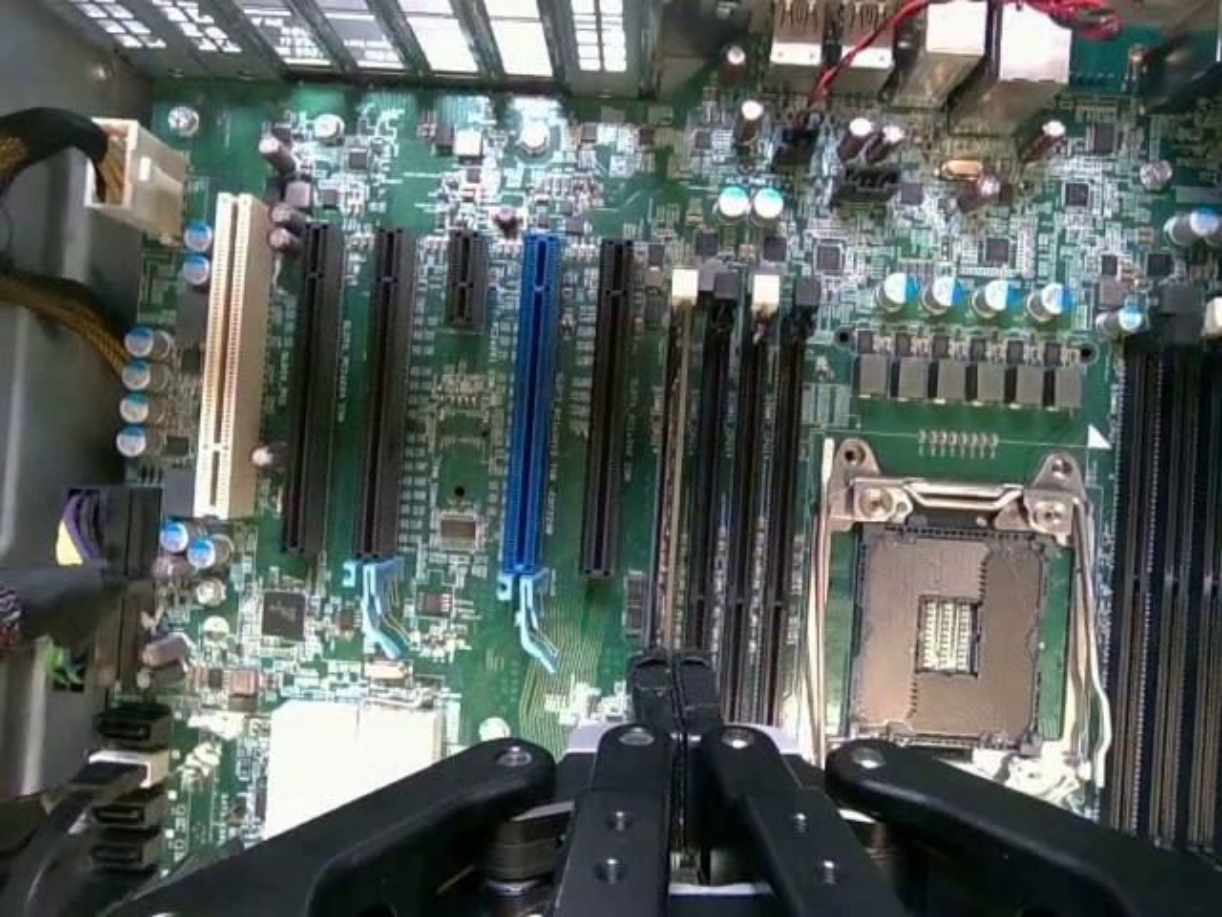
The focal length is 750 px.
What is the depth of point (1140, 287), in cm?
20.2
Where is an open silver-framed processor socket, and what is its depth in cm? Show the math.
Position in the image: (949, 614)
Opposite edges: (808, 612), (1097, 631)
Apparent size = √((1097 - 808)² + (631 - 612)²) = 290 px
Actual size ≈ 7.6 cm
Depth = focal length · actual size / apparent size = 750 · 7.6 / 290 = 19.7 cm
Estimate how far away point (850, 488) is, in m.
0.201
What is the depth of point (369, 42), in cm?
19.2
